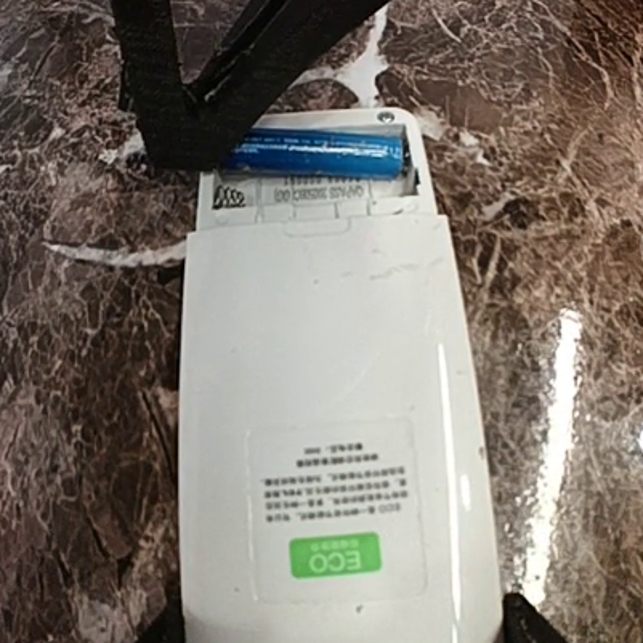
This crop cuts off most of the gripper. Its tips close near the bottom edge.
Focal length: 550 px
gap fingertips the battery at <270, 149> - 100mm.
